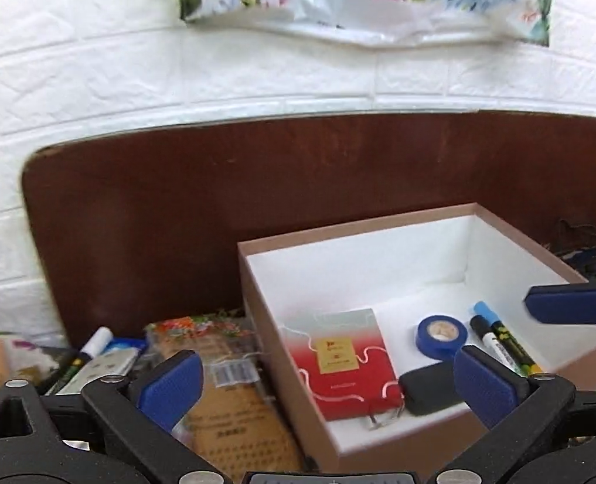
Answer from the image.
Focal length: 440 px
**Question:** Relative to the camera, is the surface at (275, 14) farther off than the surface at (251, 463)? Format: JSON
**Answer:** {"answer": true}

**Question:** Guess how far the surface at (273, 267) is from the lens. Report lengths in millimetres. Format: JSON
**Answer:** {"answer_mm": 461}

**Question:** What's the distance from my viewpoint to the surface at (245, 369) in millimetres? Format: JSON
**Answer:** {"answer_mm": 363}

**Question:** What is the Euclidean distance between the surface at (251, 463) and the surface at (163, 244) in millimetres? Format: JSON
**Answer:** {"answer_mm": 231}

